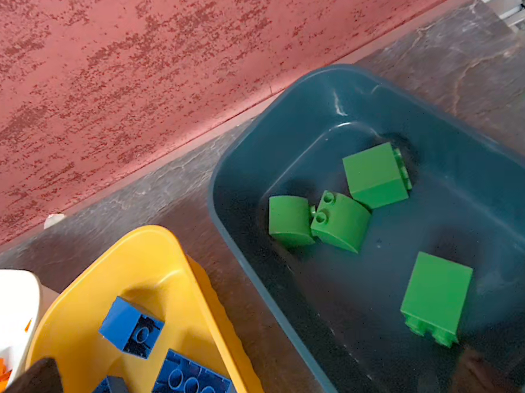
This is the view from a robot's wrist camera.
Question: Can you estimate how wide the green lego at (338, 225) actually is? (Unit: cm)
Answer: around 4.2 cm

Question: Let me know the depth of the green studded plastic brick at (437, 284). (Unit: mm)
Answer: around 243 mm

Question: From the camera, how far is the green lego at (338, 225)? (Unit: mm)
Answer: around 300 mm

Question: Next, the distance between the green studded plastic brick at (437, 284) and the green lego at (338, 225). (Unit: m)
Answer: around 0.078 m

